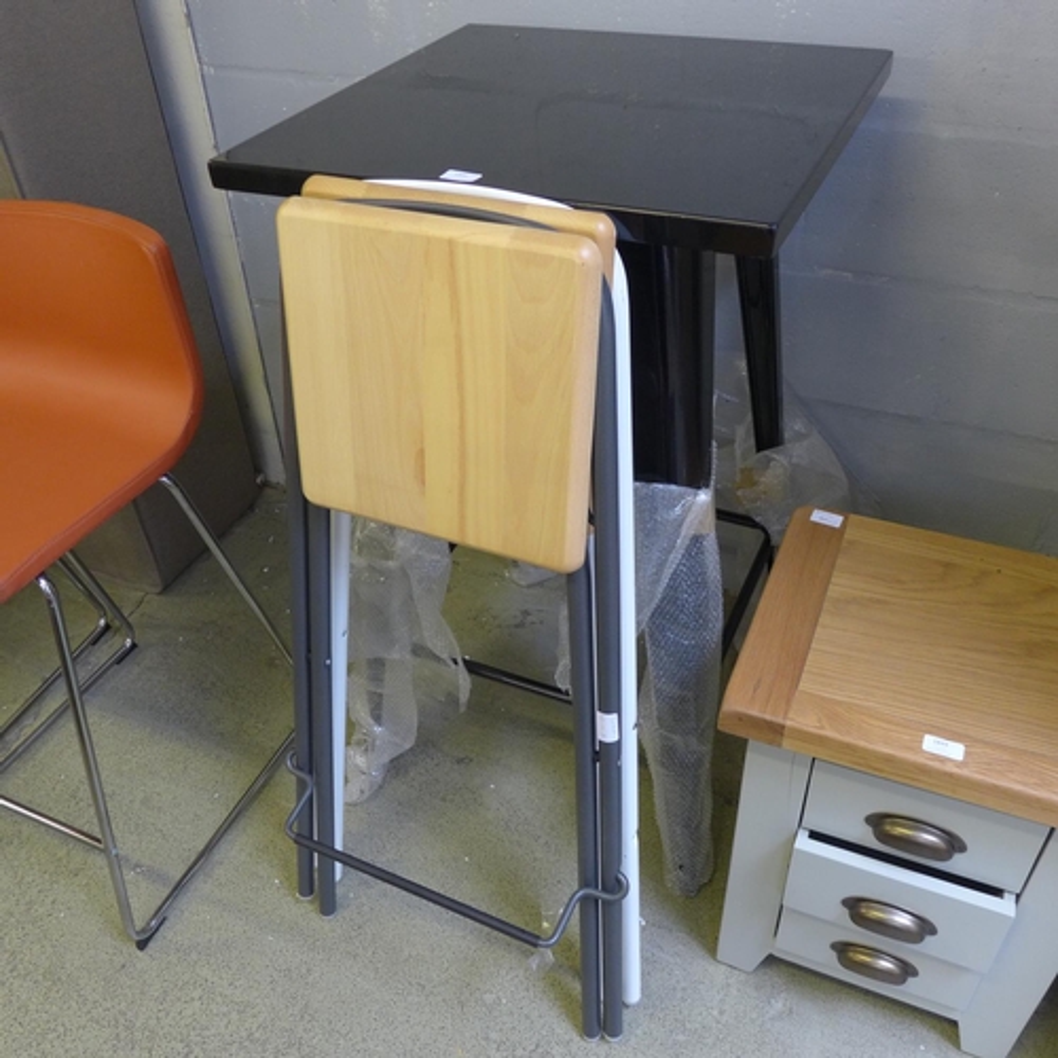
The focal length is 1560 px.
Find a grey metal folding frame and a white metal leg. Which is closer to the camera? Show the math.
Grey metal folding frame: at (582, 678), depth ≈ 147.3 cm
White metal leg: at (339, 659), depth ≈ 168.3 cm
Depths: 147.3 < 168.3
Answer: grey metal folding frame
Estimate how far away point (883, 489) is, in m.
2.044
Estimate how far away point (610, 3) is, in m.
1.790
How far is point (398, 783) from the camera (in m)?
2.052
